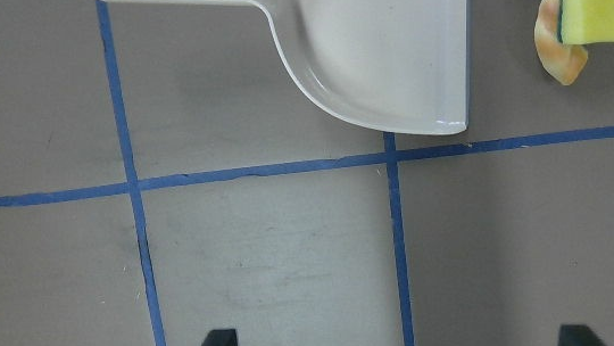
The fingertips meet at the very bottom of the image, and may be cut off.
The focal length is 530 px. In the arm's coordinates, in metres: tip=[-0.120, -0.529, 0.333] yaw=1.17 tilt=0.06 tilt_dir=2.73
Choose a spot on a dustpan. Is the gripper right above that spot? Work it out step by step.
Dustpan: at (366, 9)
Spot straight below the gripper: (380, 190)
Offset right in the image: about -0.010 m
Offset up in the image: about 0.157 m
Image right, in the arm's axes = (cos(yaw), sin(yaw)) = (cos(1.17), sin(1.17)) = (0.390, 0.921)
Image up, in the arm's axes = (-sin(yaw), cos(yaw)) = (-0.921, 0.390)
Move = offset right * image right + offset up * image up = -0.010 * (0.390, 0.921) + 0.157 * (-0.921, 0.390) = (-0.148, 0.052) m
New position = tip + move = (-0.120, -0.529) + (-0.148, 0.052) = (-0.268, -0.477) m
Length of the move = sqrt((-0.148)^2 + 0.052^2) = 0.157 m
Lined up (within 0.02 m)? 0.157 >= 0.02, so no
